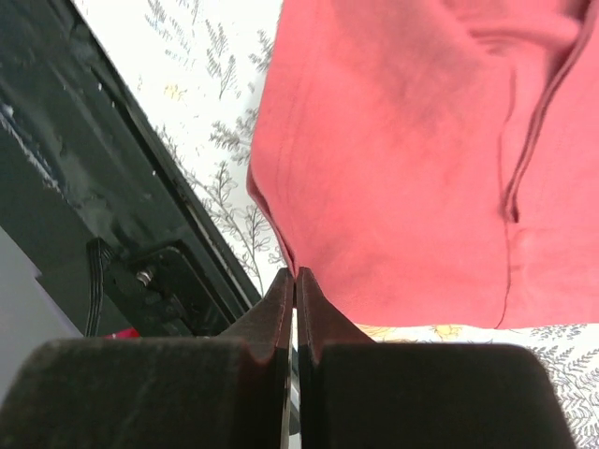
> Figure out the depth difference between the point at (556, 281) and the closer point at (152, 72)
(in mm)
31
> Need depth of the point at (401, 127) from the camera. (in mm)
195
> Checking: how far is the point at (553, 427) from my camera right now (mm)?
29
> Depth estimate for the point at (88, 311), please. (in mm)
271
> Checking: how far is the point at (152, 72) from the point at (177, 40) (mm)?
22
> how far away is the point at (177, 40) from the camera in this shot
(in mm)
189
> Can you tell how far the point at (360, 213) is from the camera (mm)?
218
